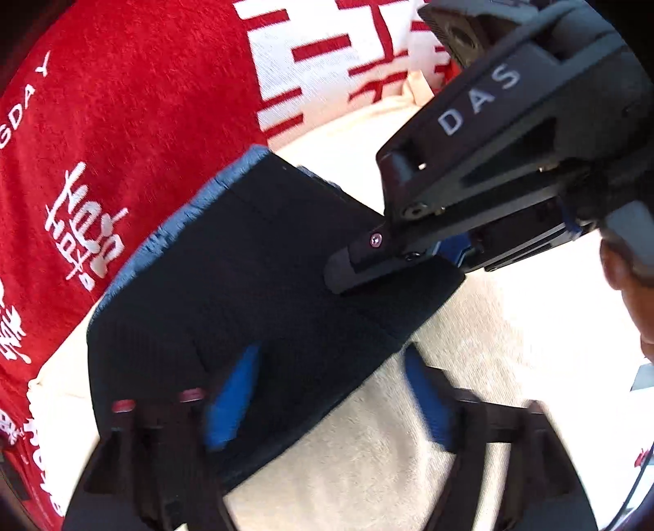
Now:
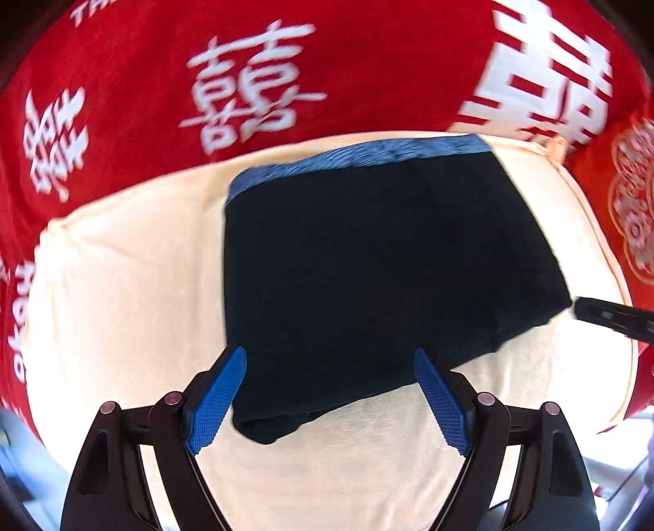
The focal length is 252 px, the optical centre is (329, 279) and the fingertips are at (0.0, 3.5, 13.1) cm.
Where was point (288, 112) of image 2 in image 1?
[115, 236]
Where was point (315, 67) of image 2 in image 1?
[106, 190]
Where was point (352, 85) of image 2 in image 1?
[140, 184]
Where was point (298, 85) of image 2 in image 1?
[106, 212]
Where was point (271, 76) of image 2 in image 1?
[83, 219]
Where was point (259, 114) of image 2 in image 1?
[95, 252]
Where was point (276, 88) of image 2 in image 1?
[93, 225]
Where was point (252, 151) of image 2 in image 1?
[114, 279]
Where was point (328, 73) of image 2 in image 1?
[118, 188]
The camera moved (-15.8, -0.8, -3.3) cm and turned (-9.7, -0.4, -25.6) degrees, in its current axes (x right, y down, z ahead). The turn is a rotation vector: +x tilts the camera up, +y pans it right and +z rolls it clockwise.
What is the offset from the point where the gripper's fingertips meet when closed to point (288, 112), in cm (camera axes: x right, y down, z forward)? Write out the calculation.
In image 1: (115, 236)
Lens distortion: too large to triangulate
Depth ≈ 23.5 cm
Right of the camera ≈ -4.6 cm
Down from the camera ≈ -18.7 cm
From the fingertips = (right, down, depth) - fingertips = (-4.6, -18.7, 23.5) - (0.0, 3.5, 13.1) = (-4.6, -22.2, 10.4) cm
If I closed now, would that point be between the fingertips? no
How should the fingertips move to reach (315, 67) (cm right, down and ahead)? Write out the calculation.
In image 1: (106, 190)
Lens distortion: too large to triangulate
Depth ≈ 18.9 cm
Right of the camera ≈ -1.5 cm
Down from the camera ≈ -21.6 cm
From the fingertips = (right, down, depth) - fingertips = (-1.5, -21.6, 18.9) - (0.0, 3.5, 13.1) = (-1.5, -25.1, 5.8) cm
If I closed now, would that point be between the fingertips? no
